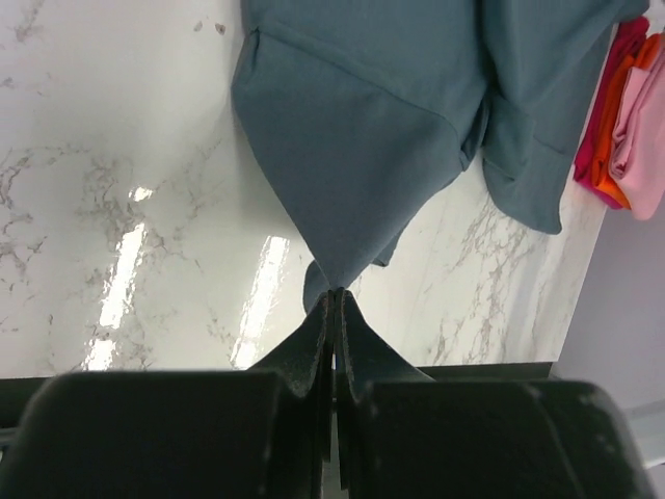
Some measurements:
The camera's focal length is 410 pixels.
<question>how far away is the point at (524, 222) from the camera in this shot</question>
<answer>49.2 cm</answer>
<question>Depth check: is the point at (392, 100) in front of the point at (409, 356) from the camera's point of view? (Y/N)</question>
<answer>Y</answer>
<question>how far away is the point at (336, 136) from the camera in this shot</question>
<answer>25.6 cm</answer>
<question>Please report the distance between the lens and the point at (74, 74).</question>
<answer>16.5 cm</answer>
<question>Not the pixel distance, the real one: how far is the point at (409, 356) from the point at (74, 74)?</question>
<answer>33.5 cm</answer>
<question>Distance of the point at (321, 156) from the lens?</question>
<answer>24.7 cm</answer>
<question>Distance of the point at (321, 156) relative to the point at (524, 222)?</question>
<answer>34.1 cm</answer>
